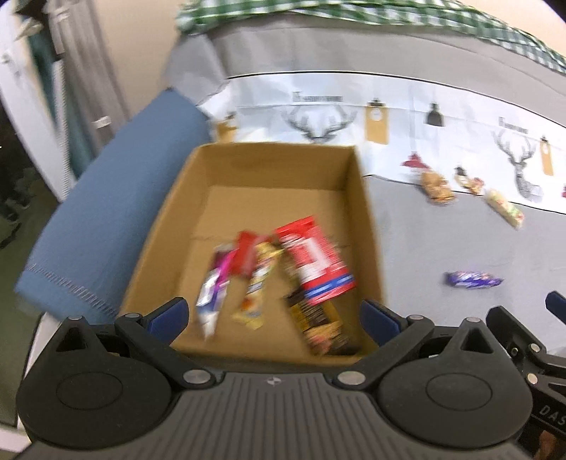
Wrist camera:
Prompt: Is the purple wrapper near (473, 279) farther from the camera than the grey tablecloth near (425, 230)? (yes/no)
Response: No

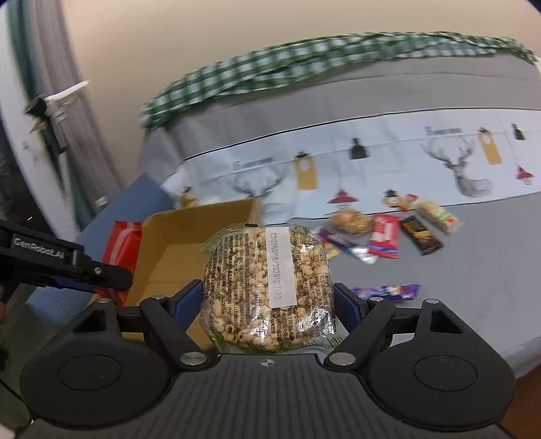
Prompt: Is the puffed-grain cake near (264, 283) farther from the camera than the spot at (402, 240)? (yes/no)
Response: No

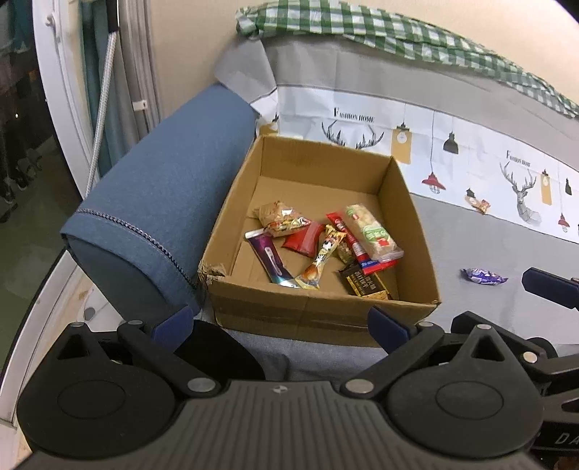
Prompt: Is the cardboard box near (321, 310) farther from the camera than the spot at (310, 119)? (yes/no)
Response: No

